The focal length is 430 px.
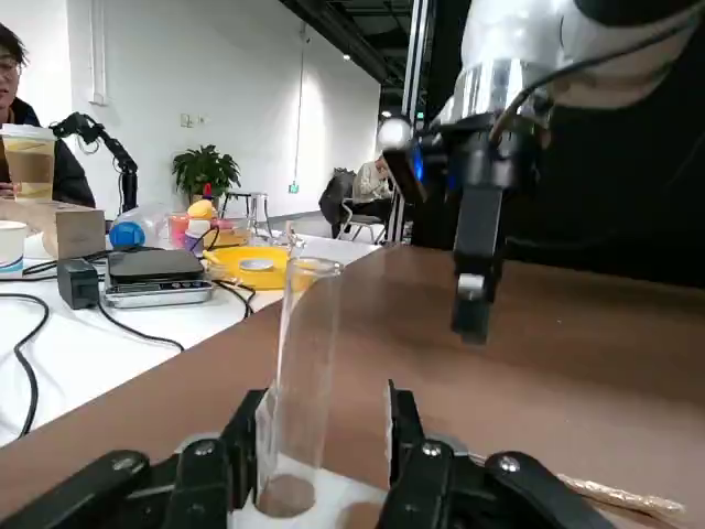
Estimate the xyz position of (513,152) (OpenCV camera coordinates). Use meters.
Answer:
(0.120, -0.089, 0.321)

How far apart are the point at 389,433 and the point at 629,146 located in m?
1.22

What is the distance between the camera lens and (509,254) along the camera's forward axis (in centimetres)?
123.2

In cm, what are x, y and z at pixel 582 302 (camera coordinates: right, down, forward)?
(44.2, 6.2, 82.6)

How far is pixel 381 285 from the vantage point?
0.81 m

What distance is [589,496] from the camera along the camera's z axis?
0.30m

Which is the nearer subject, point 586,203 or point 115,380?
point 115,380

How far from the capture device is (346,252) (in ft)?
3.65

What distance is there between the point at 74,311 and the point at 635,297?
3.420ft

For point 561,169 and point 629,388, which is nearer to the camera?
point 629,388

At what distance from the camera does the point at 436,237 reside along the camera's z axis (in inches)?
50.26

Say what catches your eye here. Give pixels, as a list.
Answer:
- clear test tube [305,376]
- person [22,99]

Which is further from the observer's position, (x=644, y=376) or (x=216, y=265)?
(x=216, y=265)

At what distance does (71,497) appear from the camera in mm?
89

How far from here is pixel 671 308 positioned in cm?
85.2

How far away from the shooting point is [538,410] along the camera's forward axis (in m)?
0.41

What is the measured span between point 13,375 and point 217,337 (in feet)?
0.63
